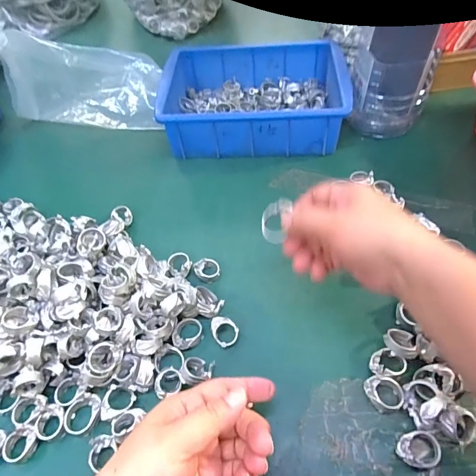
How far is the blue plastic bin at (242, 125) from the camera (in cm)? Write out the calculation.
Edges: (154, 104), (352, 99)
Actual size ≈ 27.9 cm
Size in the image = √((352 - 154)² + (104 - 99)²) = 198 px
Focal length ≈ 370 px
Depth = focal length · actual size / size in the image = 370 · 27.9 / 198 = 52.1 cm
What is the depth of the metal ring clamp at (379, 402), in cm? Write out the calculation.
Edges: (364, 393), (403, 393)
Actual size ≈ 3.2 cm
Size in the image = 403 - 364 = 39 px
Depth = focal length · actual size / size in the image = 370 · 3.2 / 39 = 30.4 cm
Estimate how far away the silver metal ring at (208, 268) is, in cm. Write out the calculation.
Edges: (192, 269), (220, 269)
Actual size ≈ 2.9 cm
Size in the image = 220 - 192 = 28 px
Depth = focal length · actual size / size in the image = 370 · 2.9 / 28 = 38.3 cm
